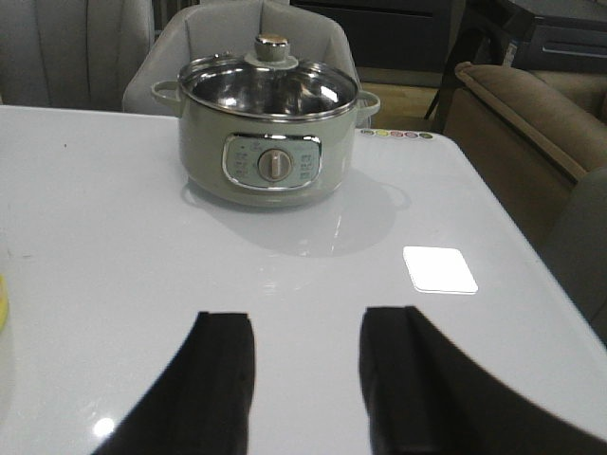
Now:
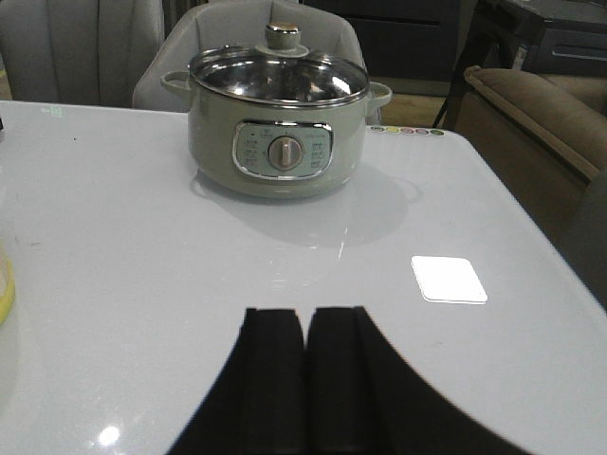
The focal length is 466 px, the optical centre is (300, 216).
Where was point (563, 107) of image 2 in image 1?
[552, 106]
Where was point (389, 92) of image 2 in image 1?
[378, 101]
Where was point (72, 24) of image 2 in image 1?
[61, 20]
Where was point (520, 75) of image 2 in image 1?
[511, 72]
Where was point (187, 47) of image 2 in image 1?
[177, 49]
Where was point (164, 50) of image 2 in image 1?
[155, 51]
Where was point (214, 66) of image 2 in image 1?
[204, 75]
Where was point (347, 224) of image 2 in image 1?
[336, 232]
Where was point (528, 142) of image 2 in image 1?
[517, 140]
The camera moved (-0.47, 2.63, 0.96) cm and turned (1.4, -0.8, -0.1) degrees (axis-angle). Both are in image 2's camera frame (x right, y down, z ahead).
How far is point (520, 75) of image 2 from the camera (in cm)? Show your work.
Same point in image 1: (511, 72)
Lens distortion: small
Without the rotation = (511, 72) rotated by (-1.4, 0.8, 0.1) degrees = (518, 84)
Shift in y = 84 − 75 = 9 px, too small to triangulate
Depth by eye ≈ 149.2 cm
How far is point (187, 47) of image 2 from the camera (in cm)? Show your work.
Same point in image 1: (177, 49)
Lens distortion: small
Without the rotation = (177, 49) rotated by (-1.4, 0.8, 0.1) degrees = (185, 62)
Shift in y = 62 − 47 = 15 px
Pixels from centre = 62 − 216 = -154 px
Depth = (focal length × move down − pixels from centre × move ahead) / shift = (466 × 2.63 − (-154) × 0.96) / 15 = (1225.58 − (-147.84)) / 15 = 1373.42 / 15 = 91.6 cm
